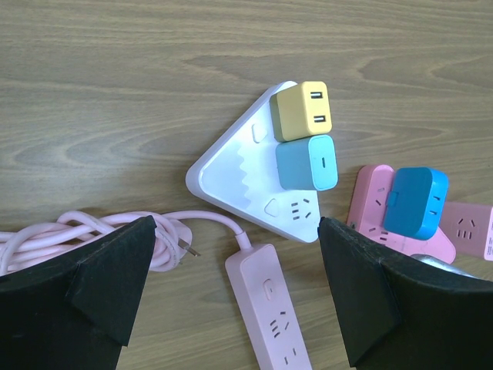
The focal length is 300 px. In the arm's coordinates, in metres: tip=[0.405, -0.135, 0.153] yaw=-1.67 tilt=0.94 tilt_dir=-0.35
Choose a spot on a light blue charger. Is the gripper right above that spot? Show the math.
Light blue charger: pixel (306, 166)
Where the gripper would land: (197, 208)
Offset right in the picture ≈ 0.074 m
Offset up in the picture ≈ 0.034 m
Picture right, in the arm's axes = (cos(yaw), sin(yaw)) = (cos(-1.67), sin(-1.67)) = (-0.099, -0.995)
Picture up, in the arm's axes = (-sin(yaw), cos(yaw)) = (0.995, -0.099)
Move = offset right · picture right + offset up · picture up = 0.074 · (-0.099, -0.995) + 0.034 · (0.995, -0.099) = (0.027, -0.077) m
New position = tip + move = (0.405, -0.135) + (0.027, -0.077) = (0.432, -0.212) m
Distance to move = √(0.027² + (-0.077)²) = 0.082 m
Lined up (within 0.02 m)? 0.082 ≥ 0.02, so no
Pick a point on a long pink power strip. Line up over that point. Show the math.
Long pink power strip: pixel (254, 270)
Where the gripper would land: (197, 208)
Offset right in the picture ≈ 0.046 m
Offset up in the picture ≈ -0.054 m
Picture right, in the arm's axes = (cos(yaw), sin(yaw)) = (cos(-1.67), sin(-1.67)) = (-0.099, -0.995)
Picture up, in the arm's axes = (-sin(yaw), cos(yaw)) = (0.995, -0.099)
Move = offset right · picture right + offset up · picture up = 0.046 · (-0.099, -0.995) + (-0.054) · (0.995, -0.099) = (-0.058, -0.040) m
New position = tip + move = (0.405, -0.135) + (-0.058, -0.040) = (0.347, -0.175) m
Distance to move = √((-0.058)² + (-0.040)²) = 0.070 m
Lined up already (within 0.02 m)? 0.070 ≥ 0.02, so no
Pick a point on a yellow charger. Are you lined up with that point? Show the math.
Yellow charger: pixel (300, 111)
Where the gripper would land: (197, 208)
Offset right in the picture ≈ 0.067 m
Offset up in the picture ≈ 0.075 m
Picture right, in the arm's axes = (cos(yaw), sin(yaw)) = (cos(-1.67), sin(-1.67)) = (-0.099, -0.995)
Picture up, in the arm's axes = (-sin(yaw), cos(yaw)) = (0.995, -0.099)
Move = offset right · picture right + offset up · picture up = 0.067 · (-0.099, -0.995) + 0.075 · (0.995, -0.099) = (0.068, -0.074) m
New position = tip + move = (0.405, -0.135) + (0.068, -0.074) = (0.473, -0.209) m
Distance to move = √(0.068² + (-0.074)²) = 0.100 m
Lined up (within 0.02 m)? 0.100 ≥ 0.02, so no
